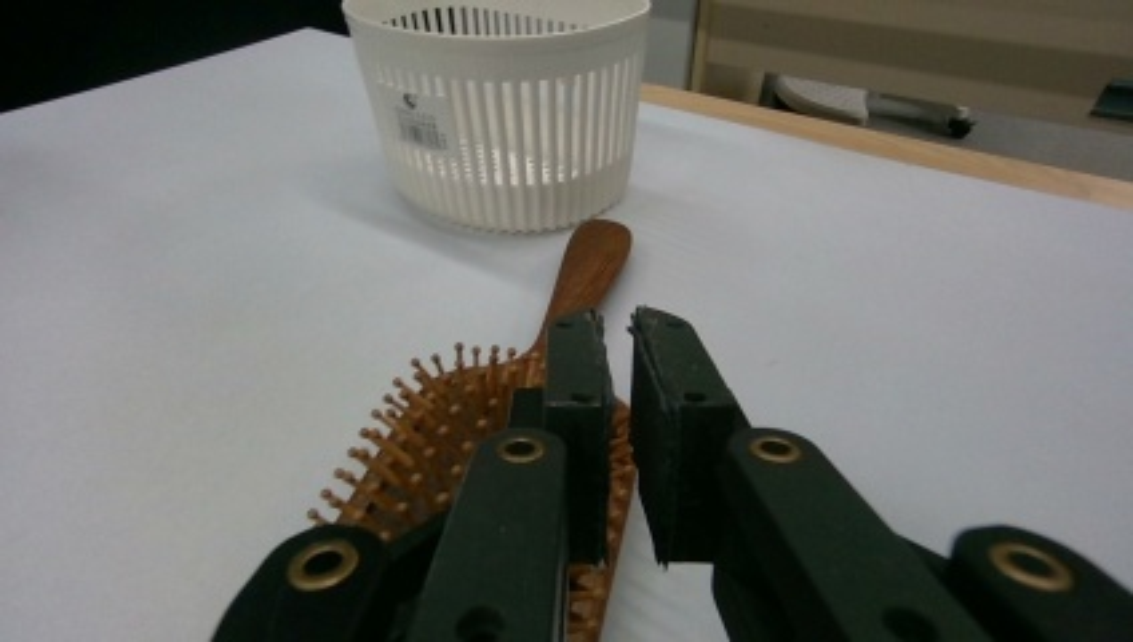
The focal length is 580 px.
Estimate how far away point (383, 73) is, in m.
0.28
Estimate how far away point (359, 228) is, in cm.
32.1
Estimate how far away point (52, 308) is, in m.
0.27
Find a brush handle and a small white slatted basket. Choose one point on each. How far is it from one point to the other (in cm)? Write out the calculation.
Brush handle: pixel (597, 255), depth: about 26.7 cm
Small white slatted basket: pixel (501, 76), depth: about 25.2 cm
Gap in the image plane: about 8.7 cm
Depth gap = 26.7 - 25.2 = 1.5 cm
Straight-line distance = sqrt(gap in the image plane^2 + depth gap^2) = sqrt(8.7^2 + 1.5^2) = 8.8 cm
